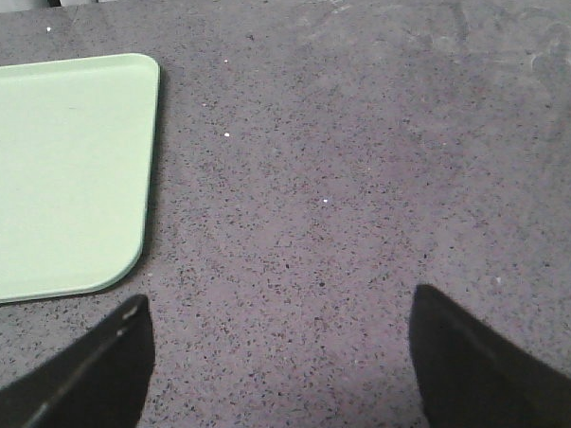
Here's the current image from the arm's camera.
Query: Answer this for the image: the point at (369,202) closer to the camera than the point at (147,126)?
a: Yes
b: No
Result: a
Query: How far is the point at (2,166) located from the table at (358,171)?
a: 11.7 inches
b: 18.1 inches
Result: a
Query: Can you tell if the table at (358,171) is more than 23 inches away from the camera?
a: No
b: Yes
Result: a
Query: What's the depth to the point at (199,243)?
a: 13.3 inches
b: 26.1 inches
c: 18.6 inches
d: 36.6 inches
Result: a
